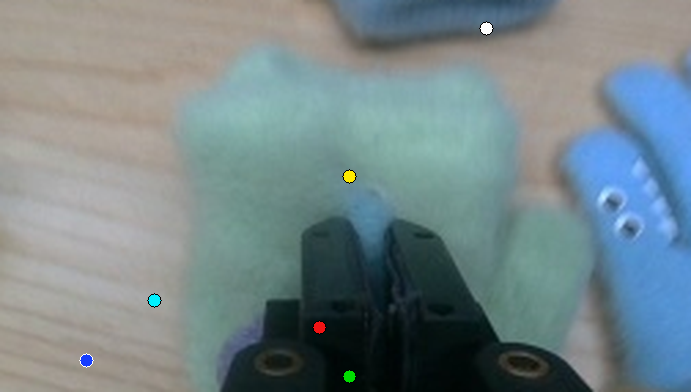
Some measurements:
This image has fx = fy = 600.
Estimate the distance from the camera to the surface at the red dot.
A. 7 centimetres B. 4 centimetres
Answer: A.
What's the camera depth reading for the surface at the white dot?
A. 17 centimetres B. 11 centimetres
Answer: A.
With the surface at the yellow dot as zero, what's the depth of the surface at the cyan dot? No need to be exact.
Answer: 3 centimetres
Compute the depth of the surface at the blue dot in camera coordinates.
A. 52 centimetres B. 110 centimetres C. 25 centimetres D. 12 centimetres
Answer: D.
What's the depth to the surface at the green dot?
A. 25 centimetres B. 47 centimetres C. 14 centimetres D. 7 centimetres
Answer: D.
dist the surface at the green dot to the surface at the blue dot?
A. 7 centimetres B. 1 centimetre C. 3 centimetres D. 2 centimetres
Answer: A.
